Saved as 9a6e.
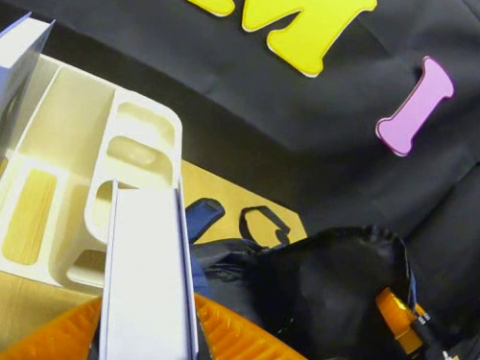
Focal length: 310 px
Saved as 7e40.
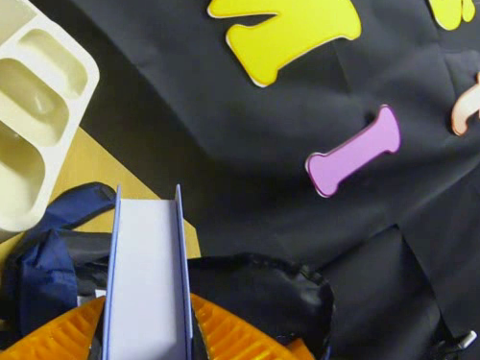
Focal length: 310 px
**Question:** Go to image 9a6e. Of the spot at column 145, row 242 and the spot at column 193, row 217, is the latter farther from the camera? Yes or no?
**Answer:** Yes

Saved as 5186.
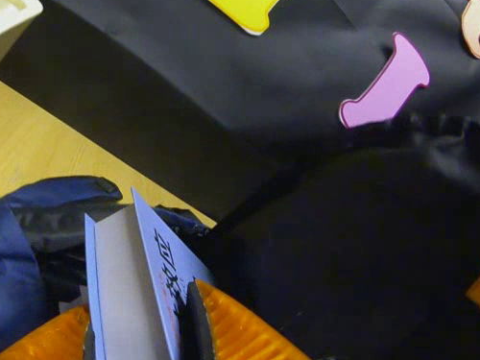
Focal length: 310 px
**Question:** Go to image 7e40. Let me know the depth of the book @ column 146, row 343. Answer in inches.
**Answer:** 3.9 inches or so.

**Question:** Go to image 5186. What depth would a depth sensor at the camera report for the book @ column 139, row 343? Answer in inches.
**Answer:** 3.7 inches.

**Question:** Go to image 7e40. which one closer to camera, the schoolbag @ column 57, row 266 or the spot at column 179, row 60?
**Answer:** The schoolbag @ column 57, row 266, it seems.

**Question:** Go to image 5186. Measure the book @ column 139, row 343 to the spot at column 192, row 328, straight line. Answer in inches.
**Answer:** The distance is about 1.0 inches.

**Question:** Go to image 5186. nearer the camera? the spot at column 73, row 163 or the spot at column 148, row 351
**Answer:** I'd say the spot at column 148, row 351.

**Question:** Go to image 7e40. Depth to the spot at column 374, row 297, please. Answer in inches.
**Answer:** Roughly 33.8 inches from the viewpoint.

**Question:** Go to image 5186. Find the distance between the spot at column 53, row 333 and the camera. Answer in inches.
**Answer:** 3.4 inches, roughly.

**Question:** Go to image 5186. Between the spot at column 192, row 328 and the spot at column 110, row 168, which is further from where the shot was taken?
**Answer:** The farther one is the spot at column 110, row 168.

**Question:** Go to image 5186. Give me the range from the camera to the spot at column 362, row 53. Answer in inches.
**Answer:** Maybe 20.3 inches.

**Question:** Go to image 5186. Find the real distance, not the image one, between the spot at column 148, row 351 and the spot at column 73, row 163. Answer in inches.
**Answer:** About 15.0 inches.

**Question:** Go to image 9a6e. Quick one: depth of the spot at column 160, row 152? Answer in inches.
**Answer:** Depth: 13.5 inches.

